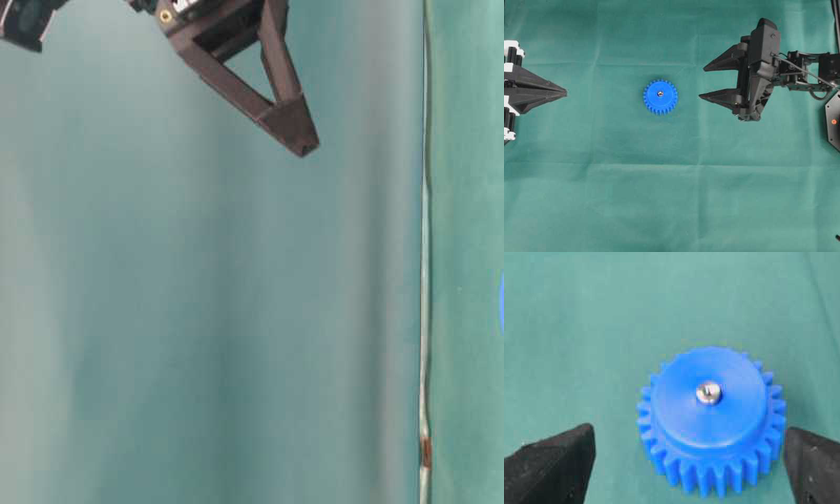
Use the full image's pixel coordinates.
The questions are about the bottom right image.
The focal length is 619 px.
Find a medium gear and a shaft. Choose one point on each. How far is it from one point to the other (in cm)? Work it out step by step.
Medium gear: pixel (711, 419), depth ≈ 30.9 cm
Shaft: pixel (708, 392), depth ≈ 31.3 cm
Gap across the image ≈ 1.4 cm
Depth gap = 31.3 - 30.9 = 0.4 cm
Straight-line distance = √(gap across the image² + depth gap²) = √(1.4² + 0.4²) = 1.5 cm
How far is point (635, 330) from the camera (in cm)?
39.0
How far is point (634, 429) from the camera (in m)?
0.358
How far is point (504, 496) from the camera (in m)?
0.103
